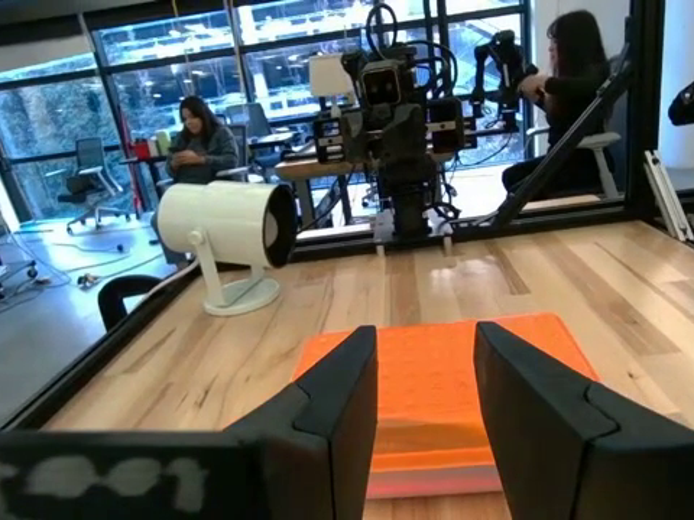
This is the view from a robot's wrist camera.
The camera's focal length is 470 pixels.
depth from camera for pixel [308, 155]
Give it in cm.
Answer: 207.1 cm
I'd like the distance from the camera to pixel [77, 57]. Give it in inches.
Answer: 169.3 in
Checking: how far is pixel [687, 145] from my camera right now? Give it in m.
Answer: 3.328 m
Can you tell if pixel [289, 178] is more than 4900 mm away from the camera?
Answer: No
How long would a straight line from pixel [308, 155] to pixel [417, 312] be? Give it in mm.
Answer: 1635 mm
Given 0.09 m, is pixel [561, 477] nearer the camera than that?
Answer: Yes
